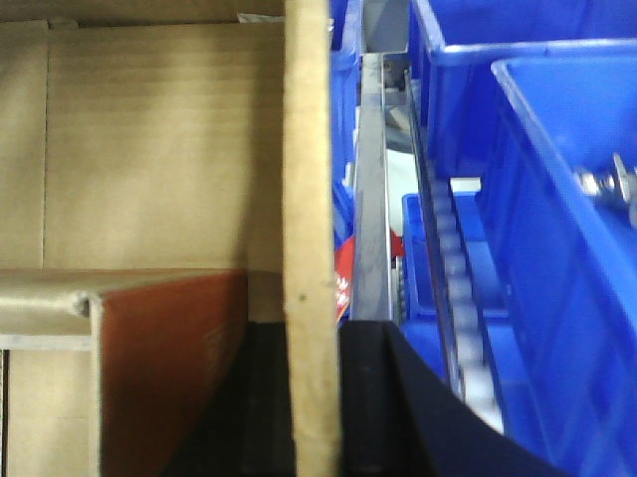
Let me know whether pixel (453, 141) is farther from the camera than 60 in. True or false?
false
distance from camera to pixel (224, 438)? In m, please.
I'd estimate 0.077 m.
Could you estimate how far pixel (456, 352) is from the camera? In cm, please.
Approximately 45.8 cm.
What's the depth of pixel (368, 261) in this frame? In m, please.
Roughly 0.537 m.
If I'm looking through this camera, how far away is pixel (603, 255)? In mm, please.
282 mm, roughly.
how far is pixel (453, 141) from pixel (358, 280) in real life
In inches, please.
roughly 9.1 in
